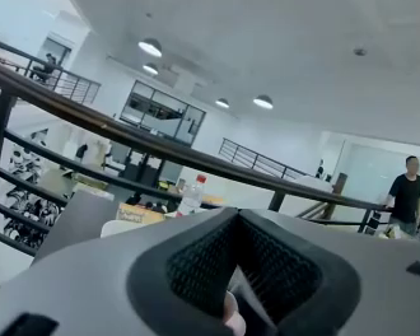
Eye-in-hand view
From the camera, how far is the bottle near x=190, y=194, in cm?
Approx. 67.0 centimeters.
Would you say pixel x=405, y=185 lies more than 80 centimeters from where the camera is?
Yes.
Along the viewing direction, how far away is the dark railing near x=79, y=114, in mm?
Approx. 657 millimeters.
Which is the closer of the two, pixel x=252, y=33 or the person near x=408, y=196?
The person near x=408, y=196.
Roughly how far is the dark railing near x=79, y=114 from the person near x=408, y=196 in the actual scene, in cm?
Approx. 335.7 centimeters.
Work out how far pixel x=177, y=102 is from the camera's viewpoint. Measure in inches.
Approx. 274.5 inches.
